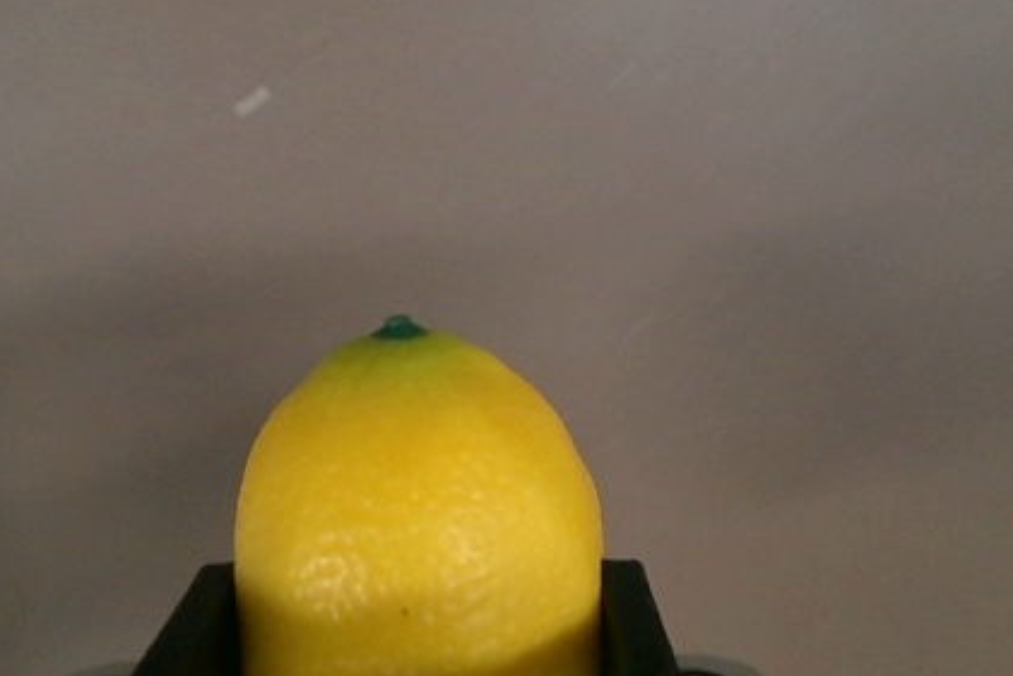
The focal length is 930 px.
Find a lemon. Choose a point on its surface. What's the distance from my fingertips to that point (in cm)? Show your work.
Where the fingertips would meet: at (421, 602), depth ≈ 16.4 cm
Lemon: at (419, 537), depth ≈ 13.3 cm
Ahead = object depth - fingertip depth = 13.3 - 16.4 = -3.1 cm
Right of the fingertips ≈ 0.2 cm
Down from the fingertips ≈ -2.0 cm
Total distance = √(ahead² + right² + down²) = √((-3.1)² + 0.2² + (-2.0)²) = 3.7 cm
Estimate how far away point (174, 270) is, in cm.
30.7
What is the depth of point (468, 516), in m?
0.136
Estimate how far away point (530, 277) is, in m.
0.309
